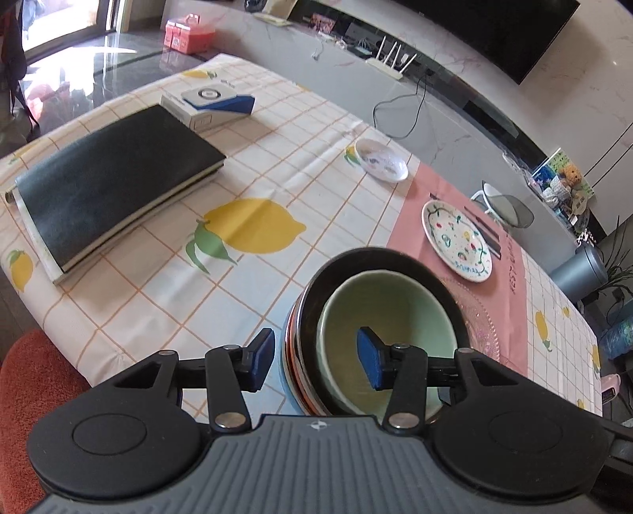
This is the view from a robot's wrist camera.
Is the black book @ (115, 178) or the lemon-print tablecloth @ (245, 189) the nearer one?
The nearer one is the black book.
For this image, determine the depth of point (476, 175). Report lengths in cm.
Roughly 132.6 cm from the viewpoint.
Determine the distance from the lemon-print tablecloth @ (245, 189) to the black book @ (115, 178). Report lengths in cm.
Best guess: 14.2 cm.
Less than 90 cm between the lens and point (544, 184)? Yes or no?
no
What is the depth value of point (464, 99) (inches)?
Roughly 51.3 in.
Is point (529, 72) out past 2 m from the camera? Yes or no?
no
